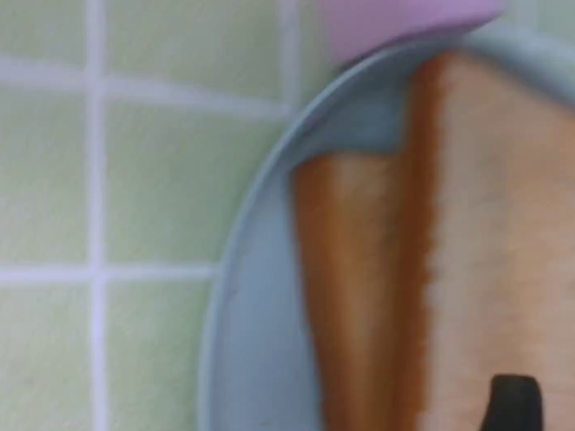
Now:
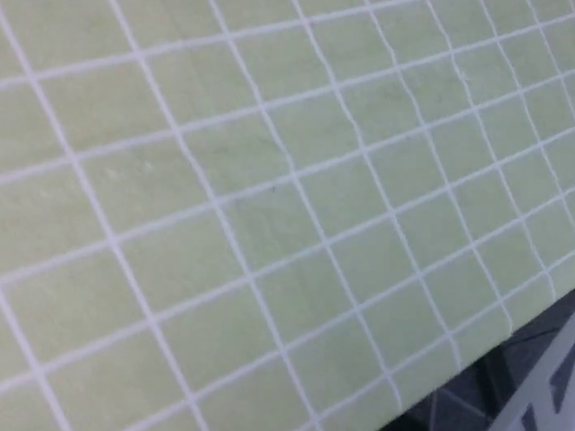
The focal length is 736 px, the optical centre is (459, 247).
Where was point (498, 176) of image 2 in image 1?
out of view
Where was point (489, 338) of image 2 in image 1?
out of view
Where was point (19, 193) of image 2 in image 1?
out of view
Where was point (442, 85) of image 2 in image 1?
out of view
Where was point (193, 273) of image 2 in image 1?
out of view
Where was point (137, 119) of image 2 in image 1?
out of view
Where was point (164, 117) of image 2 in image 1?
out of view
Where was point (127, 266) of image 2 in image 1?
out of view
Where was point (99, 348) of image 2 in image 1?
out of view
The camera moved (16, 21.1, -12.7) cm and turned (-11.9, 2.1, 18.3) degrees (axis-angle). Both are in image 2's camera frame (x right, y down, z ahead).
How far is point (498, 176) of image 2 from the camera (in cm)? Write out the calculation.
Same point in image 1: out of view, so can't triangulate
Estimated depth: about 48.0 cm
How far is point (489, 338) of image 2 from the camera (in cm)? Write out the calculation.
Same point in image 1: out of view, so can't triangulate
Estimated depth: about 44.8 cm
